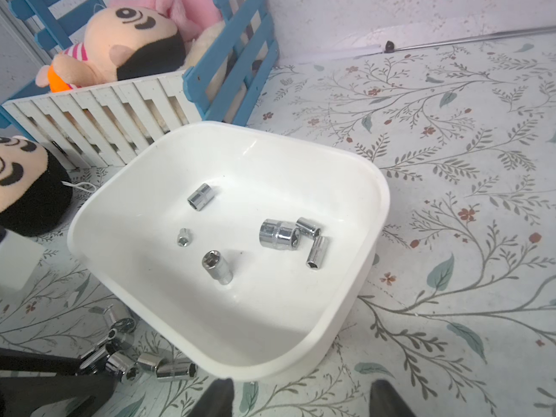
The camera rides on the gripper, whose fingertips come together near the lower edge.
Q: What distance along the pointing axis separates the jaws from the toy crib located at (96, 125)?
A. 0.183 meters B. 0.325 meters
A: B
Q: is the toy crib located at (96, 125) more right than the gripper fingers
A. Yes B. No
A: B
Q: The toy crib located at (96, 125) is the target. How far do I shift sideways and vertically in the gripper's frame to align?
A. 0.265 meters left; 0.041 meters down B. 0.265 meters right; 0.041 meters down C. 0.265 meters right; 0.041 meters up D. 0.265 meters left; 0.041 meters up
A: D
